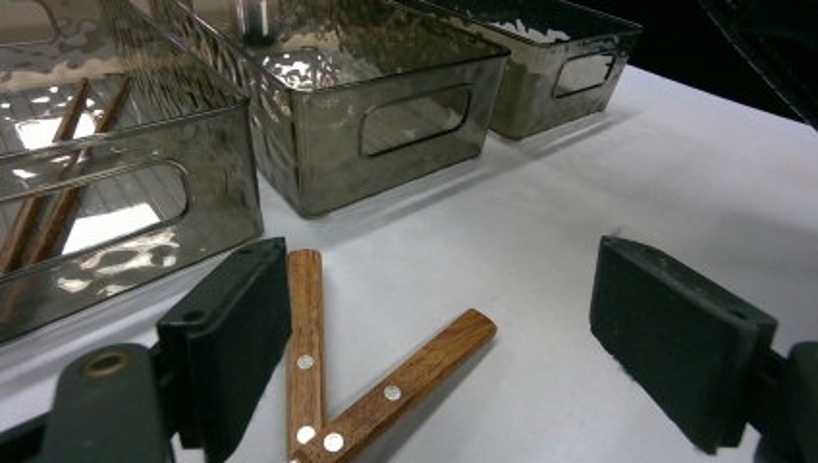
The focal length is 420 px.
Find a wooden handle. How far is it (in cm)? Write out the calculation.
Position in the image: (402, 390)
Opposite edges: (384, 381), (407, 409)
Apparent size = √((407 - 384)² + (409 - 381)²) = 36 px
Physical size ≈ 1.3 cm
Distance = focal length · physical size / apparent size = 420 · 1.3 / 36 = 15.2 cm
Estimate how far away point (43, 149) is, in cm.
13.5
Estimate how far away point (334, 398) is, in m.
0.162
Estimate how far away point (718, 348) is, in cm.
6.5
